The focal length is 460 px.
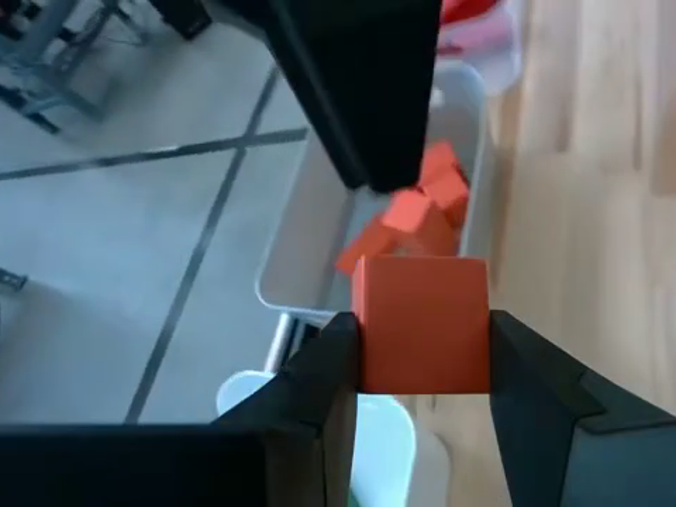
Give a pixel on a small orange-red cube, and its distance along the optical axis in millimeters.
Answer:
[418,323], 97 millimeters

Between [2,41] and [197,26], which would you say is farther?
[197,26]

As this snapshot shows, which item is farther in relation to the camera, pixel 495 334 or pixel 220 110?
pixel 220 110

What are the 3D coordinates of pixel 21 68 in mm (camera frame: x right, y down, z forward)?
(-1728, -1018, 2667)

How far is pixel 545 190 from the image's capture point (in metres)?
0.328

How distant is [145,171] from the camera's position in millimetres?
2431

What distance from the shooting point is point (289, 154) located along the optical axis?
1.894 m

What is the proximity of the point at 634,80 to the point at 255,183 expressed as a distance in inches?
66.27

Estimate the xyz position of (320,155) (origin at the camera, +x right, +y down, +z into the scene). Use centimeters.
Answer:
(-1.3, -8.0, 37.8)

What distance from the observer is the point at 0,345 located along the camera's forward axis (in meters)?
2.321

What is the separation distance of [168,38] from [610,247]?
342.6 centimetres

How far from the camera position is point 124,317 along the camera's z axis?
1.931 m

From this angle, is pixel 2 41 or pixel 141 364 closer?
pixel 141 364

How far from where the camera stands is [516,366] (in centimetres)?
7.9

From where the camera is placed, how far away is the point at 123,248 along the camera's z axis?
86.23 inches

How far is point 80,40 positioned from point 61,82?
388 mm

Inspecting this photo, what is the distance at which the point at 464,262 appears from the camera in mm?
100

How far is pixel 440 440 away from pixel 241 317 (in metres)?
1.367
